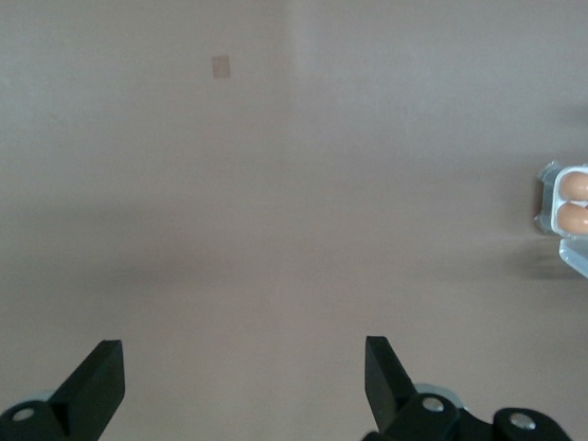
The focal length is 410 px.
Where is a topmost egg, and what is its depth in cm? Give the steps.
Location: (578, 186)
Edge pixels: (578, 172), (578, 200)
Apparent span = 200 - 172 = 28 px
Actual span ~ 4.0 cm
Depth = focal length * actual span / apparent span = 410 * 4.0 / 28 = 58.6 cm
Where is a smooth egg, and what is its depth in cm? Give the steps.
Location: (576, 218)
Edge pixels: (572, 232), (580, 206)
Apparent span = sqrt((580 - 572)**2 + (232 - 206)**2) = 27 px
Actual span ~ 3.8 cm
Depth = focal length * actual span / apparent span = 410 * 3.8 / 27 = 57.7 cm
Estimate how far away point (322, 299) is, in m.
0.62
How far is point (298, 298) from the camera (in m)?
0.62
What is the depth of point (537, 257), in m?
0.62
